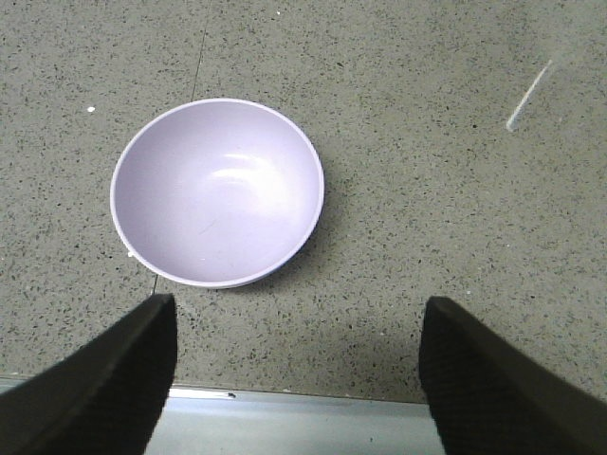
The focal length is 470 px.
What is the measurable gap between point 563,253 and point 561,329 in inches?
2.24

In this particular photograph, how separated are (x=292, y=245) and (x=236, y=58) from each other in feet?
0.673

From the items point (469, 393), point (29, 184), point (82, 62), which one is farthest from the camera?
point (82, 62)

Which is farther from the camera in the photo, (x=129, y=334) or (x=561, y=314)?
(x=561, y=314)

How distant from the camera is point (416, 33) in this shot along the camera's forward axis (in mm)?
435

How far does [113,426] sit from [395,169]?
32.0 centimetres

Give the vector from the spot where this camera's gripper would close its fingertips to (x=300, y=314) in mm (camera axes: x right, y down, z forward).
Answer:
(-2, 40, 205)

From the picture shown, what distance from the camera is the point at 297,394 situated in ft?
1.004

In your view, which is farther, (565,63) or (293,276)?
(565,63)

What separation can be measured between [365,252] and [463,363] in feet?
0.820

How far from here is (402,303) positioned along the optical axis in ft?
1.082

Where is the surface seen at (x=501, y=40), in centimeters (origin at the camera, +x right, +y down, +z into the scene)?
(18.2, -15.9, 43.4)

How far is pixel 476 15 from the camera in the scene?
1.464 feet

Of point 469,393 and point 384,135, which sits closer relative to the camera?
point 469,393

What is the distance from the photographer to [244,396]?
30.5 centimetres

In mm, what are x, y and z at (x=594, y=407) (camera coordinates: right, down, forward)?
(45, 30, 72)

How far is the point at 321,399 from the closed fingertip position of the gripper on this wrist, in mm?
206

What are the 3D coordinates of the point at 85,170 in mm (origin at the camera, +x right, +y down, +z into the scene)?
(-169, -34, 369)

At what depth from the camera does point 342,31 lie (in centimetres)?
43.4

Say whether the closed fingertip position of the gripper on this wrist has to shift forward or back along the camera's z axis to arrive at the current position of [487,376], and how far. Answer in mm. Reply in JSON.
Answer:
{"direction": "back", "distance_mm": 36}

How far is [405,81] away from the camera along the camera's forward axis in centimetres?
41.2

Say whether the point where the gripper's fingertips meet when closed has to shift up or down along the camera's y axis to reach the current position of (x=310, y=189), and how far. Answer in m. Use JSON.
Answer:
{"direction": "up", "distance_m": 0.046}

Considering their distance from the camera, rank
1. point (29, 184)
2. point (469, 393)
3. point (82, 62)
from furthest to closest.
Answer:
point (82, 62)
point (29, 184)
point (469, 393)

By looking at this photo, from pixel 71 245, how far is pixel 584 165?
40.0cm

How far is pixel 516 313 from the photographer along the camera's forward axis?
32.9 cm

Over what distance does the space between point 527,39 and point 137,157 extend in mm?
361

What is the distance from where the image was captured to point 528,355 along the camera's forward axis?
1.041ft
